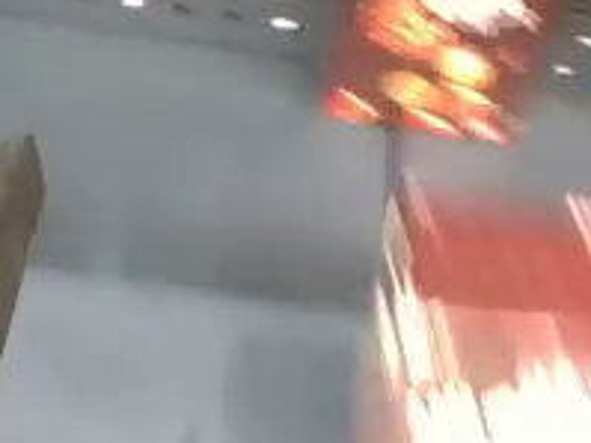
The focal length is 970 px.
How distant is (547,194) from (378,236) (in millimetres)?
91

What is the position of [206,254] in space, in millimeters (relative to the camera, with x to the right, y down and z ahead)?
(-37, 14, 412)

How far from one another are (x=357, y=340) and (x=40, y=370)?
0.399 feet

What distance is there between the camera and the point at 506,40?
0.440 metres

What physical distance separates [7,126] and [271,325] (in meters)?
0.158

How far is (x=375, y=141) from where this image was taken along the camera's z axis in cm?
47.1

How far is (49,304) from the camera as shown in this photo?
0.385 m

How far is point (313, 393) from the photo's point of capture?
37.1 cm

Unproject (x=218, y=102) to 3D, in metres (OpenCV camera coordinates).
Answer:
(-0.037, -0.058, 0.474)

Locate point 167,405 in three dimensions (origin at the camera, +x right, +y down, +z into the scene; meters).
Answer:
(-0.046, 0.067, 0.361)

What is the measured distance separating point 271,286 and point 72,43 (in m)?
0.175

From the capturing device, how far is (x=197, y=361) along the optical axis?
37.6cm

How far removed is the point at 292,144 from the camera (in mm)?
462

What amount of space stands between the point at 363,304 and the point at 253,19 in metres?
0.167

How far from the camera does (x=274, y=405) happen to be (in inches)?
14.41

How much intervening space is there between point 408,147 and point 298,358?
136 millimetres

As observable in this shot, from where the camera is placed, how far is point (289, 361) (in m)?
0.380

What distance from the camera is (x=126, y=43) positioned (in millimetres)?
492
